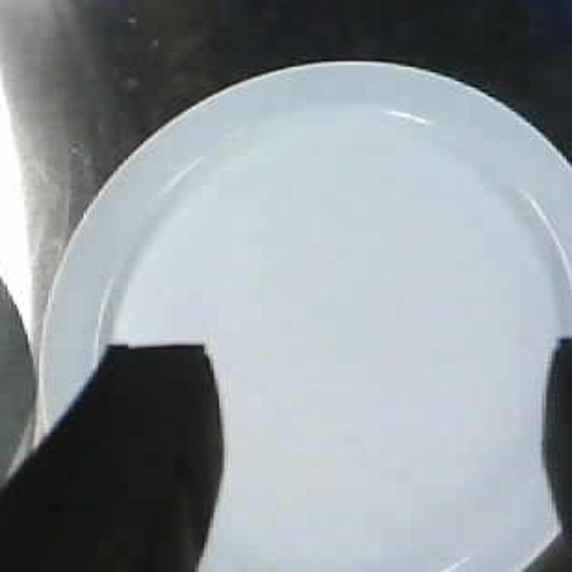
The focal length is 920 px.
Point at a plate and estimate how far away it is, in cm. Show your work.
Location: (376, 246)
Edges: (169, 125), (521, 566)
Apparent size = √((521 − 169)² + (566 − 125)²) = 564 px
True size ≈ 18.3 cm
Depth = focal length × true size / apparent size = 920 × 18.3 / 564 = 29.9 cm
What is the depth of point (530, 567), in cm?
26.4
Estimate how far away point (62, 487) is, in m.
0.085
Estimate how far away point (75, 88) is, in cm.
37.1
